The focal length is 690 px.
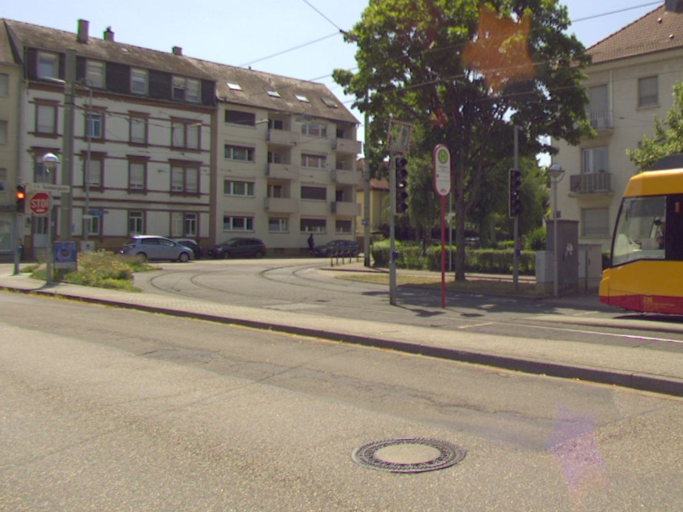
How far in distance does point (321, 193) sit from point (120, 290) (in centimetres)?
4290

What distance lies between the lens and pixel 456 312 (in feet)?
48.8

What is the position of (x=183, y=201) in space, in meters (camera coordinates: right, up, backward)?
(-11.62, 4.10, -54.82)

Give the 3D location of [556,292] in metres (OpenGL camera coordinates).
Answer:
(5.94, -1.01, -18.56)

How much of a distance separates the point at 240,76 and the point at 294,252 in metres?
15.9

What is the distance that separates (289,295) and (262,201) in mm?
38870

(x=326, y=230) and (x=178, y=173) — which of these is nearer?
(x=178, y=173)

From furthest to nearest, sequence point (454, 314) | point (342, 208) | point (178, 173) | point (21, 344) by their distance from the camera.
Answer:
point (342, 208), point (178, 173), point (454, 314), point (21, 344)

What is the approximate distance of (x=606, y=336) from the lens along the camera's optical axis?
1059cm

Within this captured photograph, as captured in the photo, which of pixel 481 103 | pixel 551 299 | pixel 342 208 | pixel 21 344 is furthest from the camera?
pixel 342 208

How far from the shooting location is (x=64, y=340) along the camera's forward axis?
10.6m

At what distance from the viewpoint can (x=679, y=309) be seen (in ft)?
39.9

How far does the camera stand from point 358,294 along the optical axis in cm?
2117

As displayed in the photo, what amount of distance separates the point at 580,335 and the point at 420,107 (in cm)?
1716

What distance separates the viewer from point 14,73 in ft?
158

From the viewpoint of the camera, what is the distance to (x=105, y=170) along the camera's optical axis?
5155 centimetres

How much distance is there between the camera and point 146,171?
53.3 m

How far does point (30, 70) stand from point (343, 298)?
37.8 meters

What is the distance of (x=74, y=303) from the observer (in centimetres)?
1715

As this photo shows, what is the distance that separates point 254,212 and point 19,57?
19.2 metres

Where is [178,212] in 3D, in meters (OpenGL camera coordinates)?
(-11.90, 3.25, -54.66)

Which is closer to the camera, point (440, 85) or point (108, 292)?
point (108, 292)

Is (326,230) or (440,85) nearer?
(440,85)
